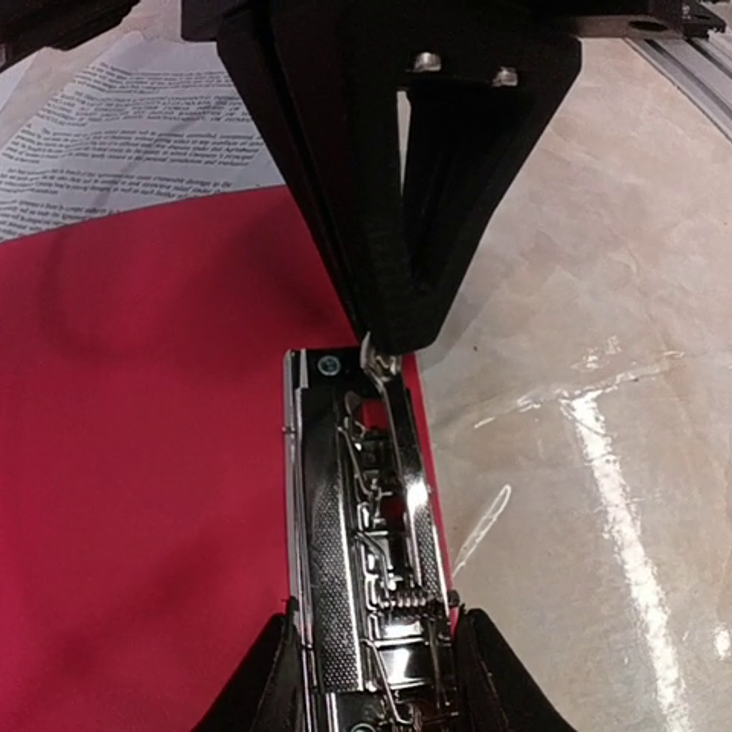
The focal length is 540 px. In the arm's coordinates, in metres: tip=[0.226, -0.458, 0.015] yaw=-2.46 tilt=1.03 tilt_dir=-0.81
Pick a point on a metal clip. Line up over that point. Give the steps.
Metal clip: at (362, 534)
Going straight down, the gripper lands at: (379, 634)
Gap right in the image ≈ -0.003 m
Gap up in the image ≈ 0.020 m
Image right, in the arm's axes = (cos(yaw), sin(yaw)) = (cos(-2.46), sin(-2.46)) = (-0.777, -0.630)
Image up, in the arm's axes = (-sin(yaw), cos(yaw)) = (0.630, -0.777)
Move = gap right × image right + gap up × image up = -0.003 × (-0.777, -0.630) + 0.020 × (0.630, -0.777) = (0.015, -0.014) m
Target = tip + move = (0.226, -0.458) + (0.015, -0.014) = (0.241, -0.472) m
Distance to move = √(0.015² + (-0.014)²) = 0.021 m
Lined up already (within 0.02 m)? 0.021 ≥ 0.02, so no
